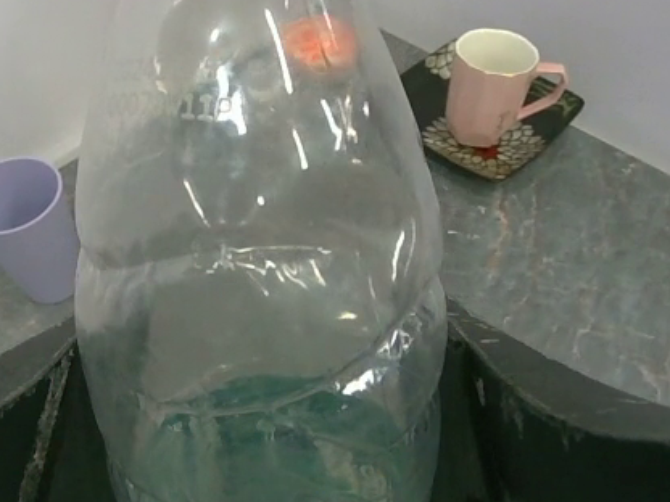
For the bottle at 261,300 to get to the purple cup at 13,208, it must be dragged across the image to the left.
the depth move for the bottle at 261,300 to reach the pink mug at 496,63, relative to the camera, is farther
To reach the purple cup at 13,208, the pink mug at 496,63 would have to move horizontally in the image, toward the left.
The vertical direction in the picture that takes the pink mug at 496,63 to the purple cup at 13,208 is down.
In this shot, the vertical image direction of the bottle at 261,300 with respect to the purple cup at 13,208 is down.
